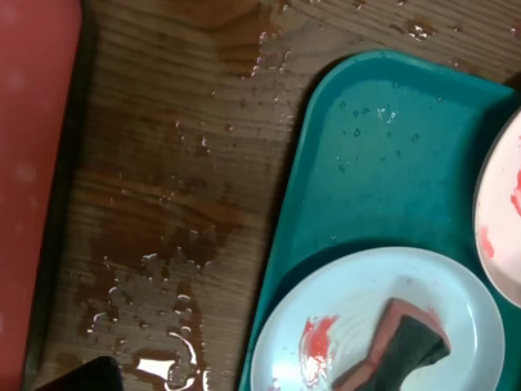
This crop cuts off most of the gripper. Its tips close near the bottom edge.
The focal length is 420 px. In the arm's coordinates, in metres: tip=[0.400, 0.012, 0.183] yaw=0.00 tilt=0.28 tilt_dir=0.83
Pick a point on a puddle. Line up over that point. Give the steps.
Puddle: at (164, 367)
Going straight down, the gripper lands at: (269, 213)
Gap right in the image ~ -0.076 m
Gap up in the image ~ -0.108 m
Image right, in the arm's axes = (cos(yaw), sin(yaw)) = (cos(0.00), sin(0.00)) = (1.000, 0.000)
Image up, in the arm's axes = (-sin(yaw), cos(yaw)) = (0.000, 1.000)
Move = gap right * image right + gap up * image up = -0.076 * (1.000, 0.000) + (-0.108) * (0.000, 1.000) = (-0.076, -0.108) m
Target = tip + move = (0.400, 0.012) + (-0.076, -0.108) = (0.324, -0.096) m
Distance to move = sqrt((-0.076)**2 + (-0.108)**2) = 0.132 m
Lined up before moving (within 0.02 m)? 0.132 >= 0.02, so no
